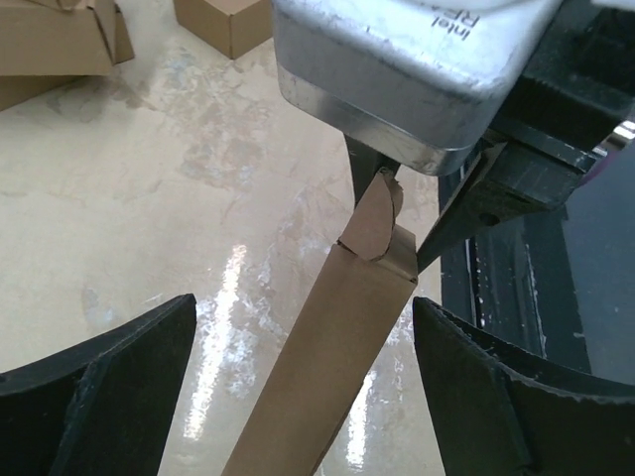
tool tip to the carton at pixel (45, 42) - 370 mm
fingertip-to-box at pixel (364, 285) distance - 30 mm
